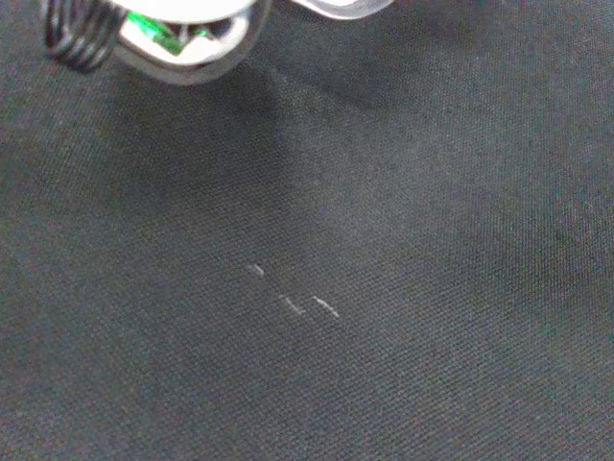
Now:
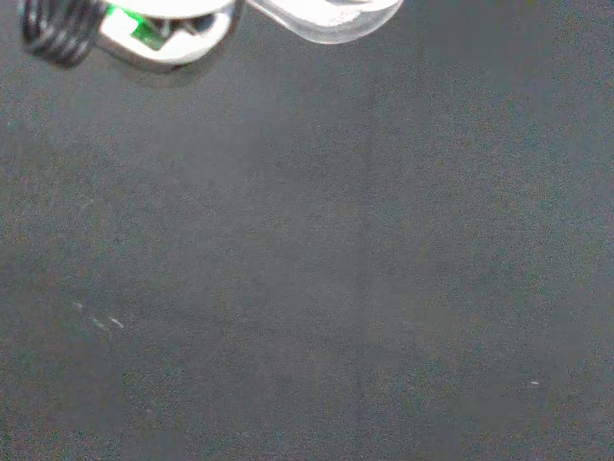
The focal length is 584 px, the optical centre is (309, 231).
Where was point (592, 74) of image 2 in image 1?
out of view
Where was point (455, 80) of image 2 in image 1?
out of view
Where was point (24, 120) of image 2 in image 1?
out of view
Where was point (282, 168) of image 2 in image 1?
[575, 54]
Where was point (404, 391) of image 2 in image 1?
out of view
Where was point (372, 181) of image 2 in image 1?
out of view
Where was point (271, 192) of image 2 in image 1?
[561, 93]
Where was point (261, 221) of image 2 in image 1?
[551, 142]
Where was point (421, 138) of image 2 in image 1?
out of view
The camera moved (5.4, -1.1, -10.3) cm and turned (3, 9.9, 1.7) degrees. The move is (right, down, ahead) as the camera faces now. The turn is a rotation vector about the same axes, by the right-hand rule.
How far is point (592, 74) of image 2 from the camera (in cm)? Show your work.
In image 1: out of view, so can't triangulate
Depth ≈ 40.3 cm
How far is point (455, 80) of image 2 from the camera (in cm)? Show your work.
In image 1: out of view, so can't triangulate
Depth ≈ 34.8 cm
